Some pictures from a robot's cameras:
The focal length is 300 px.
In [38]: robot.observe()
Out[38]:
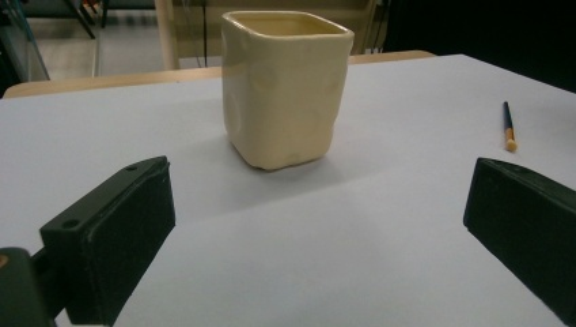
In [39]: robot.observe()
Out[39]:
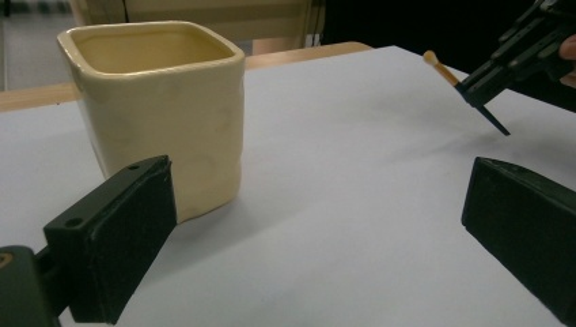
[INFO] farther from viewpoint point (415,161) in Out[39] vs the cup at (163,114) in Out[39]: point (415,161) in Out[39]
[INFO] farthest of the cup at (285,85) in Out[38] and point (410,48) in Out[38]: point (410,48) in Out[38]
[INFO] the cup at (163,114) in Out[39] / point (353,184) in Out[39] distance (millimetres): 172
